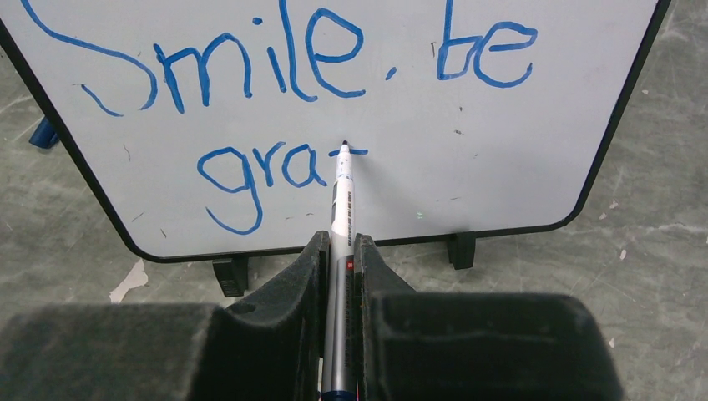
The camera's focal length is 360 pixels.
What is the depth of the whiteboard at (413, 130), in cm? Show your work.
Actual size ≈ 29.3 cm
Edges: (63, 130), (607, 130)
Size in pixels = 607 - 63 = 544 px
Distance from the camera = focal length * actual size / size in pixels = 360 * 29.3 / 544 = 19.4 cm
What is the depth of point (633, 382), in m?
0.25
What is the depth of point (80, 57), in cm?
16.3
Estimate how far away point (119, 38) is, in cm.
15.9
